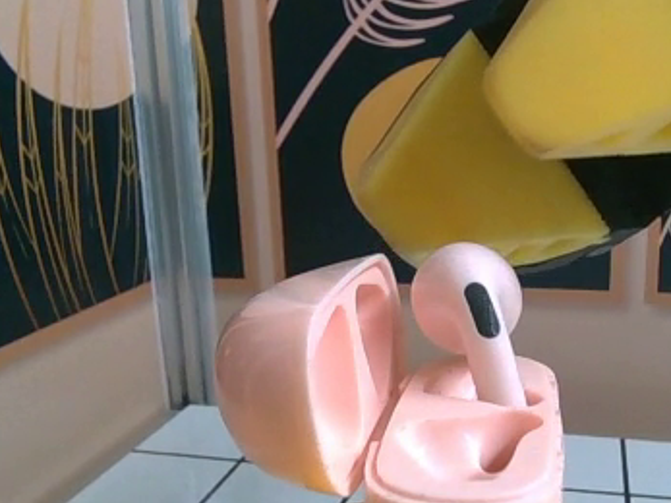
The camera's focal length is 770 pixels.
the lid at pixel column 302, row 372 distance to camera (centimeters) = 7.2
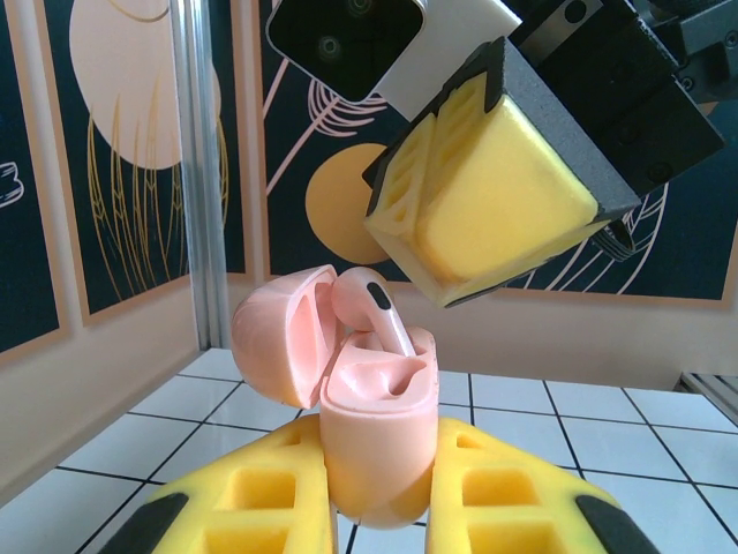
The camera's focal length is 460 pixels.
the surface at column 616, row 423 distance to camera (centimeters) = 52.3
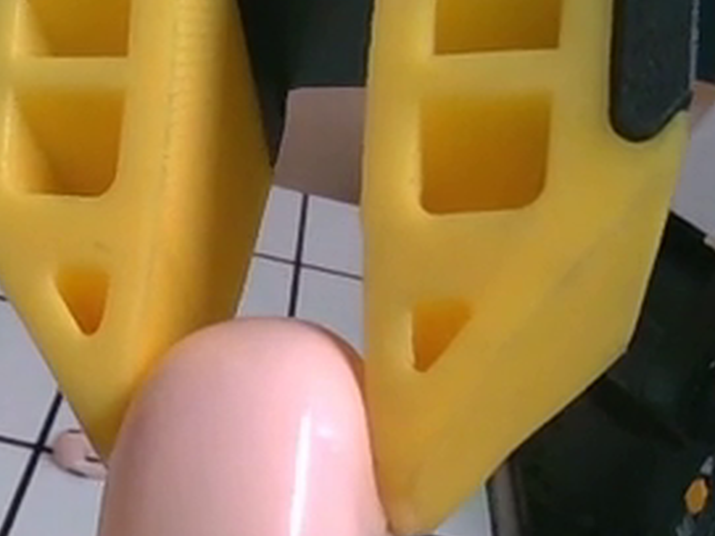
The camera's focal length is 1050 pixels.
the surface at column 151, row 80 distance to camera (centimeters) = 9.2
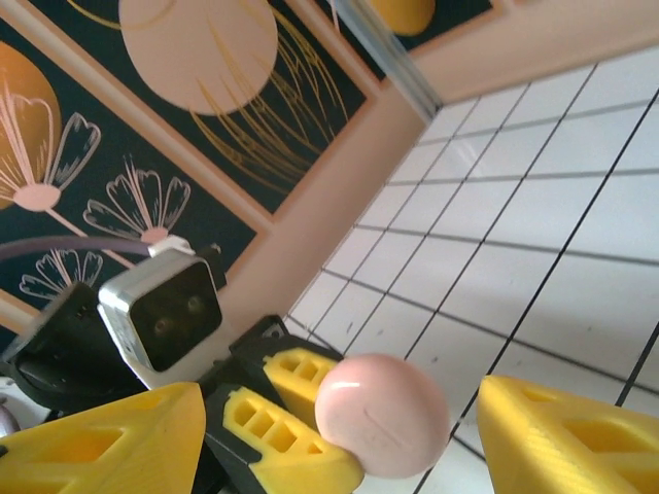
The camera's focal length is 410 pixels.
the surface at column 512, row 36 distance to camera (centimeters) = 62.9
